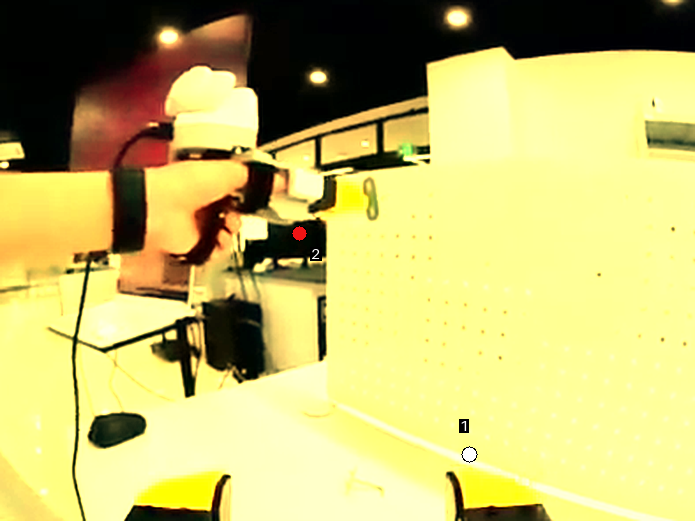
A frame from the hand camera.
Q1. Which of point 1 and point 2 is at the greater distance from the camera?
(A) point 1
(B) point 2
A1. (B)

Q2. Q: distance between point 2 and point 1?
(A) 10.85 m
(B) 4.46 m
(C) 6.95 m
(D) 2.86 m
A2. (D)

